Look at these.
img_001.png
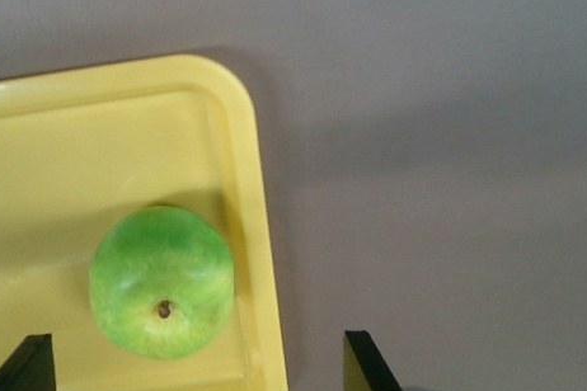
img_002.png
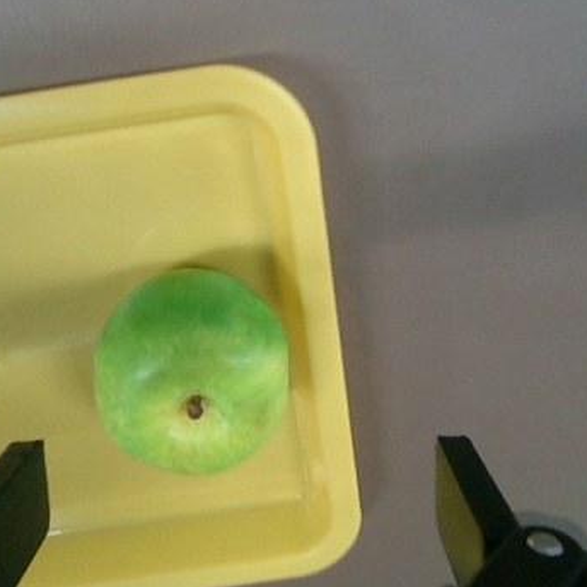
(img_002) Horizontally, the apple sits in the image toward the left.
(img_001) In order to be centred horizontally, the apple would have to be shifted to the right.
